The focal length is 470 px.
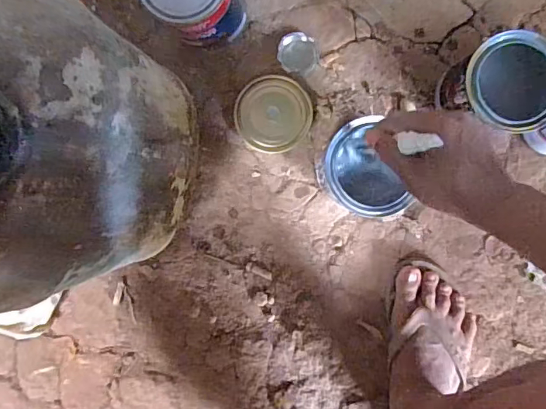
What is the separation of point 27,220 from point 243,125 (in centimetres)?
37.8

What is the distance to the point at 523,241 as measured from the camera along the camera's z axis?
366 mm

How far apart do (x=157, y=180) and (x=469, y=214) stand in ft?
0.931

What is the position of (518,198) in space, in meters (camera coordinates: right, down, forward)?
(0.198, -0.005, 0.367)

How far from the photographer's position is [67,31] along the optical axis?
296 millimetres

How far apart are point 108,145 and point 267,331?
398 millimetres

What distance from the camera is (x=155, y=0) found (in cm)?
51.7

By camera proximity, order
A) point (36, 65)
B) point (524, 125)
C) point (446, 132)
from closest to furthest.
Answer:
point (36, 65)
point (446, 132)
point (524, 125)

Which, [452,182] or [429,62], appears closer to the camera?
[452,182]

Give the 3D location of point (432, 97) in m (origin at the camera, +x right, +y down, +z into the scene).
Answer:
(0.214, -0.143, 0.605)

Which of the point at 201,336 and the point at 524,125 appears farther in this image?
the point at 201,336

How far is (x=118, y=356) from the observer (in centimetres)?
68.1

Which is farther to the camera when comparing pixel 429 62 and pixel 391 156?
pixel 429 62

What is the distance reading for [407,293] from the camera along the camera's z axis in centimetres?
60.0

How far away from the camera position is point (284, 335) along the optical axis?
2.144 feet

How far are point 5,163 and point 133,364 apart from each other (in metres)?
0.487

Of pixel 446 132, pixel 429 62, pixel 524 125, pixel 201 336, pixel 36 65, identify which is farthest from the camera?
pixel 201 336

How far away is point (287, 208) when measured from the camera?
637 mm

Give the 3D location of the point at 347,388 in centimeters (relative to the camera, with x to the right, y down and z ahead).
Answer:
(10.2, 24.5, 64.4)

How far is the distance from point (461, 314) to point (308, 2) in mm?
462

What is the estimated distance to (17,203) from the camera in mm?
277

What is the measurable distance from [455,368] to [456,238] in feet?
0.532

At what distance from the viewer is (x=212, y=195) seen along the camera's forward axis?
654 mm
